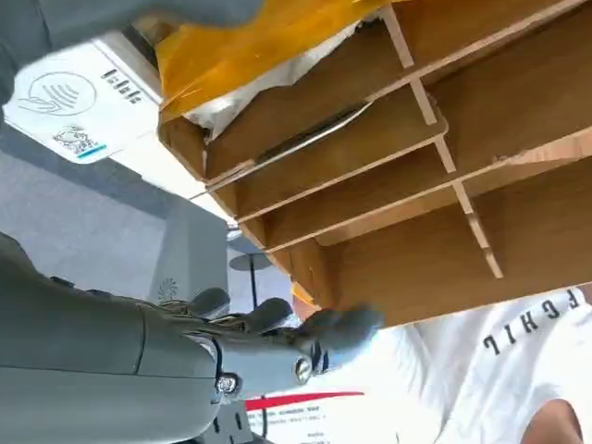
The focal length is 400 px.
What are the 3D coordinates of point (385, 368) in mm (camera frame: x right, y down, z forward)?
(144, 240, 666)

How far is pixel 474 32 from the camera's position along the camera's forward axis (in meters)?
0.143

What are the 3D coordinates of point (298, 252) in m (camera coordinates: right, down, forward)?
(0.001, 0.019, 0.252)

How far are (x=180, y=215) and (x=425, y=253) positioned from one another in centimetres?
123.0

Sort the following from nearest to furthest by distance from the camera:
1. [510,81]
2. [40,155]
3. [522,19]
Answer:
1. [522,19]
2. [510,81]
3. [40,155]

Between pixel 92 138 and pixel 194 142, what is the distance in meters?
0.078

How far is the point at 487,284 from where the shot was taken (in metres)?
0.228

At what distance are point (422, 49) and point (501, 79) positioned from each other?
2.14 inches

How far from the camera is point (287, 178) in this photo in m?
0.196

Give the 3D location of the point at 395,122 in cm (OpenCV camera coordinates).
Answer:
(4.2, -4.2, 17.5)

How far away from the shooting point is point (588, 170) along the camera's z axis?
0.739ft

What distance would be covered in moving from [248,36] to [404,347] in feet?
2.061

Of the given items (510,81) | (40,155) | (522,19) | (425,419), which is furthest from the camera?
(40,155)

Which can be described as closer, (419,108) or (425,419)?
(419,108)

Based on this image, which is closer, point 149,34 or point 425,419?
point 149,34

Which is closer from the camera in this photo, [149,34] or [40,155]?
[149,34]

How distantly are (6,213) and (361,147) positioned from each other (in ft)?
6.457

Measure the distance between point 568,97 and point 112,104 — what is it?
0.682 feet

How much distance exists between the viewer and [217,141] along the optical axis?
0.193 meters

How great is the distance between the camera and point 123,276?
251.5 cm

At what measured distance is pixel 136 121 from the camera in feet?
0.718

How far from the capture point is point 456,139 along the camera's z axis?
0.185m

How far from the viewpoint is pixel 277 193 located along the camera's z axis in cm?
19.7
